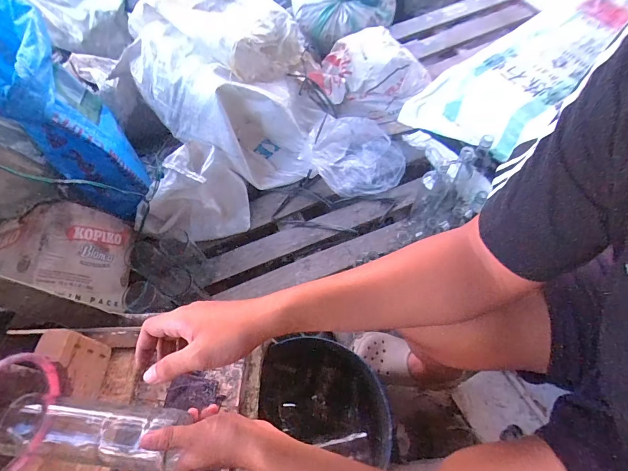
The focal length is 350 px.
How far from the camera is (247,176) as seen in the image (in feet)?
3.602

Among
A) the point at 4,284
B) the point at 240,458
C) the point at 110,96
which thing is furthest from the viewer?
the point at 110,96

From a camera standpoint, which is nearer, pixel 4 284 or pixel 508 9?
pixel 4 284

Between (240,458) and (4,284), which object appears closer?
(240,458)

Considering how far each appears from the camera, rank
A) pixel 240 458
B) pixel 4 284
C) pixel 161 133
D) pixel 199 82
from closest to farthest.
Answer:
pixel 240 458
pixel 4 284
pixel 199 82
pixel 161 133

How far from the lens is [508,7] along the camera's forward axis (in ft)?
4.523

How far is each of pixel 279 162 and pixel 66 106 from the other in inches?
23.32

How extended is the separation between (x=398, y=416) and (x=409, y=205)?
23.54 inches

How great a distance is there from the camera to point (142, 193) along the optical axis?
3.185 ft

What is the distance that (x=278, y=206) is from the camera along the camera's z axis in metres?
1.095

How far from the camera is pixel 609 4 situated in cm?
85.3

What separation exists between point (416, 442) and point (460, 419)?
0.126 metres

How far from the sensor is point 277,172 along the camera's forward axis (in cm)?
114.7

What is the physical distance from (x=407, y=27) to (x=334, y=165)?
73.8 cm

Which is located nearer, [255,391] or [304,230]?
[255,391]

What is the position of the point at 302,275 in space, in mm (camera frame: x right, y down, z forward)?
(-32, 114, 990)

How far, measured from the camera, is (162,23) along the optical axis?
1072 millimetres

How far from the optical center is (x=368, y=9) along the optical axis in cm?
133.9

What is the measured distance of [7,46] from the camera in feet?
2.873

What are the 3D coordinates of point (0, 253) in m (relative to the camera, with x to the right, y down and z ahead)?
(-0.741, 0.041, 0.818)

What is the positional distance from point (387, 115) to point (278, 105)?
1.329 ft

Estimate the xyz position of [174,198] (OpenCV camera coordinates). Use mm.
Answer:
(-393, -106, 975)

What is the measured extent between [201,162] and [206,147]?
5.9 centimetres
